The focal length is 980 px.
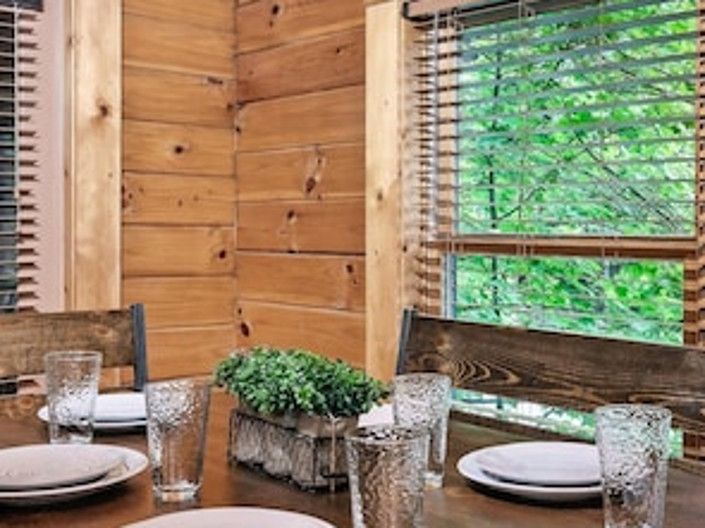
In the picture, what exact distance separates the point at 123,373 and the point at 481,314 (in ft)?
3.73

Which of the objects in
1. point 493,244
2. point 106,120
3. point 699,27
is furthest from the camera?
point 106,120

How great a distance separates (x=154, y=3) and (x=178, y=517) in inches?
89.5

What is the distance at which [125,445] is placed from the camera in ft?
5.37

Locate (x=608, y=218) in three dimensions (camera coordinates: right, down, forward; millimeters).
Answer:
(566, -100, 2129)

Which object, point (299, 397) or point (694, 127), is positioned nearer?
point (299, 397)

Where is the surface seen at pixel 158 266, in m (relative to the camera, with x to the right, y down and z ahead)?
(-0.59, 0.01, 3.10)

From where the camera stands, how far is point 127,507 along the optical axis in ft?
4.17

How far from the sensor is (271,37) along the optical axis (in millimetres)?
3097

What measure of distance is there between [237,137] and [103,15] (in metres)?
0.56

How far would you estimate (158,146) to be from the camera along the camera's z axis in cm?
309

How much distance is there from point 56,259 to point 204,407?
1794 mm

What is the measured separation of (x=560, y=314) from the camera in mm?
2268

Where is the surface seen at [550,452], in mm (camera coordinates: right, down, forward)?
(291, 277, 1424)

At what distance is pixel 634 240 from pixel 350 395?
1022 mm

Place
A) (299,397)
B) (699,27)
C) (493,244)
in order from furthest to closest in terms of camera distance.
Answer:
1. (493,244)
2. (699,27)
3. (299,397)

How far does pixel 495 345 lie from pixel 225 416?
516 millimetres

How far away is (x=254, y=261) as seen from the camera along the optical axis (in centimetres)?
318

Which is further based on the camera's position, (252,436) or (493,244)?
(493,244)

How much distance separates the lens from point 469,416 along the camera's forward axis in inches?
75.7

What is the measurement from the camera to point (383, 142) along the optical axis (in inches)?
103

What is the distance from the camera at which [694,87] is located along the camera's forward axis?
1948 mm
